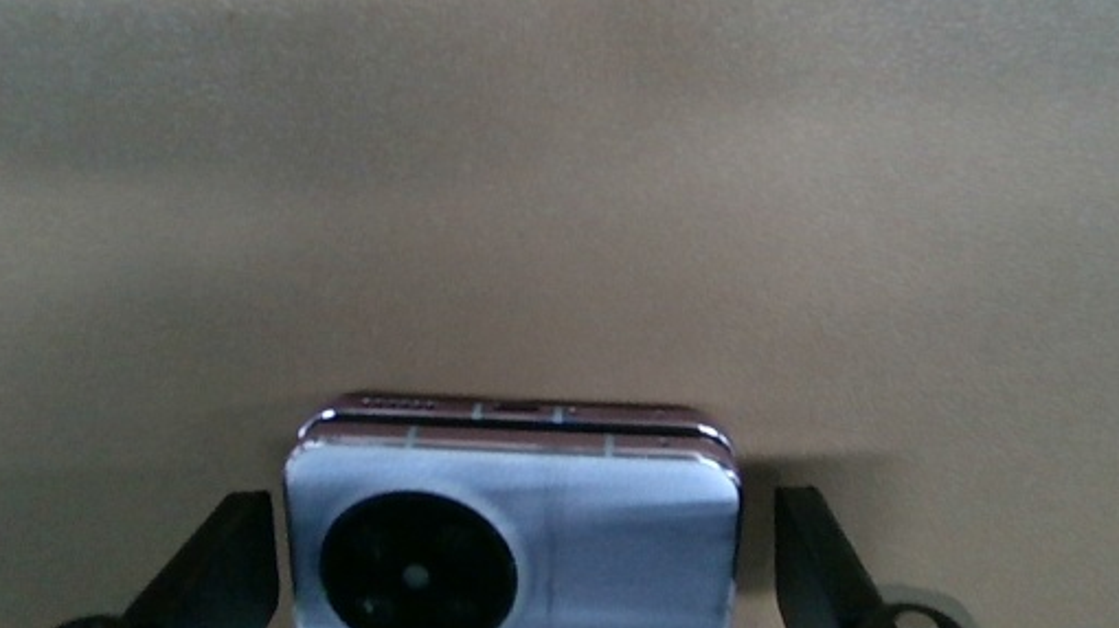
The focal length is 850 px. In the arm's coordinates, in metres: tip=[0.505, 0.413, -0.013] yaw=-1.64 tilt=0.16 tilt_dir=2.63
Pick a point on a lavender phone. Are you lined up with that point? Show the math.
Lavender phone: at (514, 589)
Where the gripper would land: (526, 503)
Gap right in the picture ~ 0.003 m
Gap up in the picture ~ 0.007 m, ignoring height (the point only appears below the landing spot because of the viewpoint)
Picture right, in the arm's axes = (cos(yaw), sin(yaw)) = (cos(-1.64), sin(-1.64)) = (-0.069, -0.998)
Picture up, in the arm's axes = (-sin(yaw), cos(yaw)) = (0.998, -0.069)
Move = gap right * picture right + gap up * picture up = 0.003 * (-0.069, -0.998) + 0.007 * (0.998, -0.069) = (0.007, -0.003) m
Target = tip + move = (0.505, 0.413) + (0.007, -0.003) = (0.512, 0.410) m
Length of the move = sqrt(0.007**2 + (-0.003)**2) = 0.008 m
Lined up (within 0.02 m)? 0.008 < 0.02, so yes
